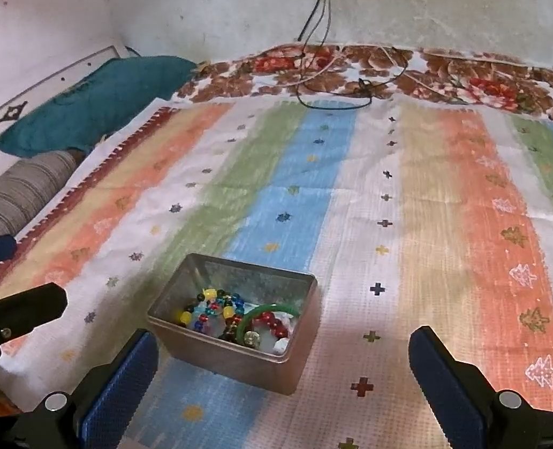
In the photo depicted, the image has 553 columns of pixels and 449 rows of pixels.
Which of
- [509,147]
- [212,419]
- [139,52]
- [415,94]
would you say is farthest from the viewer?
[139,52]

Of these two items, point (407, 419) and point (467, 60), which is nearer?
point (407, 419)

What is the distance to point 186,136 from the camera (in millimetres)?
750

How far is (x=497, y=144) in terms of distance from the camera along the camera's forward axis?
54.6 cm

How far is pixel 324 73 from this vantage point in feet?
2.992

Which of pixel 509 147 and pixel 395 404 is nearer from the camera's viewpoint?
pixel 395 404

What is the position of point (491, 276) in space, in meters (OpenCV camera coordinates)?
(0.251, 0.058, 0.323)

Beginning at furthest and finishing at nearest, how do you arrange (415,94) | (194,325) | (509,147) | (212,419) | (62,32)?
(62,32)
(415,94)
(509,147)
(194,325)
(212,419)

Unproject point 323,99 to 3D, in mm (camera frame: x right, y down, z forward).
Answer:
(118, -323, 800)

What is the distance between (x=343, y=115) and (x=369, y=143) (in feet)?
0.477

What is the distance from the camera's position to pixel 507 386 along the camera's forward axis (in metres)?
0.222

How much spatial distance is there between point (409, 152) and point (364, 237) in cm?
24.0

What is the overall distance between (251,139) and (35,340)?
0.542m

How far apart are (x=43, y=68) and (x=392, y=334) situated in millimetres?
1302

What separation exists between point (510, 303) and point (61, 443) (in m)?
0.393

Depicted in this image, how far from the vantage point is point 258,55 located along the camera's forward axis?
1053mm

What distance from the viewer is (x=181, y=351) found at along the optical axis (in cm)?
29.1

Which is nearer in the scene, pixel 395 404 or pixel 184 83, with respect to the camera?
pixel 395 404

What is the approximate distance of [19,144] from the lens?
2.532ft

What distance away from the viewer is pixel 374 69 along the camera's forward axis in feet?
2.877

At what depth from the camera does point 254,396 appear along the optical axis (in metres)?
0.267

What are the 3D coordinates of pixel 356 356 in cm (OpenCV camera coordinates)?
(7.5, 12.3, 28.4)

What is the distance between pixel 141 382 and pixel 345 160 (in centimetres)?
51.3
